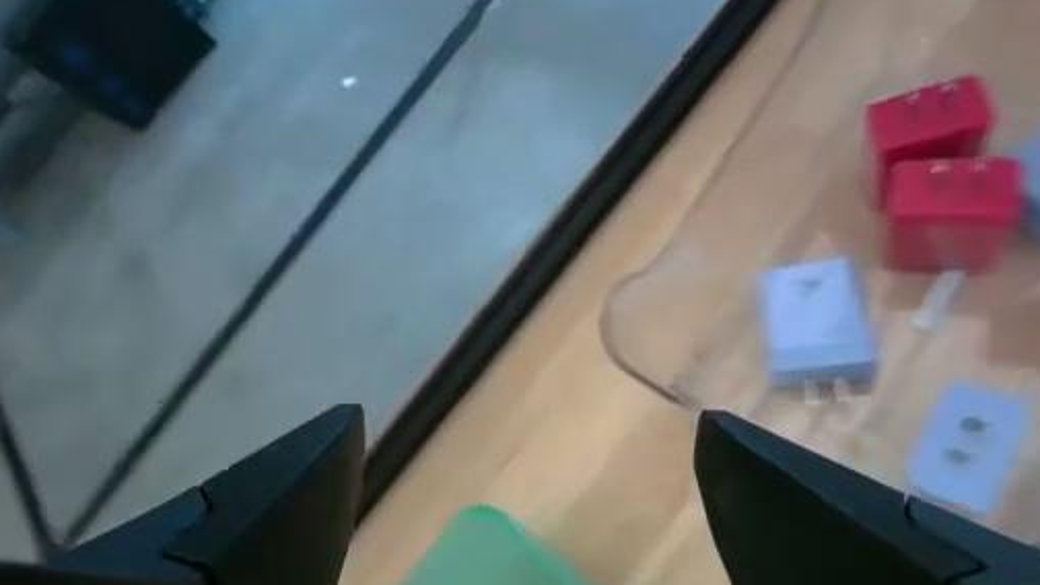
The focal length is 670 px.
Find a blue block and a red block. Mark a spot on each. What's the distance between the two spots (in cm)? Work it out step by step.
Blue block: at (822, 351), depth ≈ 30.9 cm
Red block: at (950, 198), depth ≈ 28.3 cm
Offset in the image plane ≈ 7.9 cm
Depth offset = 30.9 - 28.3 = 2.6 cm
Straight-line distance = √(offset in the image plane² + depth offset²) = √(7.9² + 2.6²) = 8.3 cm
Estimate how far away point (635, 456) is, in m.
0.363
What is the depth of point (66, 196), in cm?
261.7
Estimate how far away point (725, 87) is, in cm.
42.3
